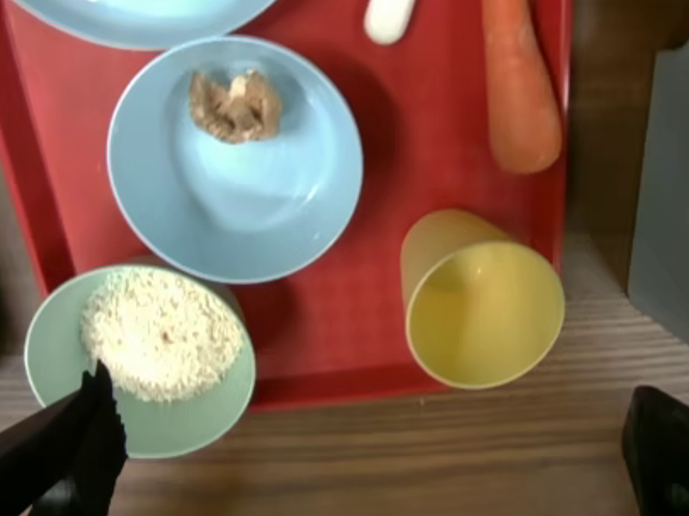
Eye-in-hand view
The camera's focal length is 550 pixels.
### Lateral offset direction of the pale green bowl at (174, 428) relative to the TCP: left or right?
The answer is left.

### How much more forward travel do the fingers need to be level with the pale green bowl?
Roughly 16.0 cm ahead of the tips.

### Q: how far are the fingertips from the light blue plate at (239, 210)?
Looks like 23.0 cm.

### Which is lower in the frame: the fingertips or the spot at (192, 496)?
The spot at (192, 496) is lower in the frame.

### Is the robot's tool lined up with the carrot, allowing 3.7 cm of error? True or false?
False.

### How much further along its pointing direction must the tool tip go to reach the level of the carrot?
About 20.3 cm.

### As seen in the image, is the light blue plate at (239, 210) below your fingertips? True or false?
False.

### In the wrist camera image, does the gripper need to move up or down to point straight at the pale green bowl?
Down, in the camera frame.

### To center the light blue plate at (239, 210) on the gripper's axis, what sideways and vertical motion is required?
It's 7.5 cm left and 5.9 cm down in the gripper's frame.

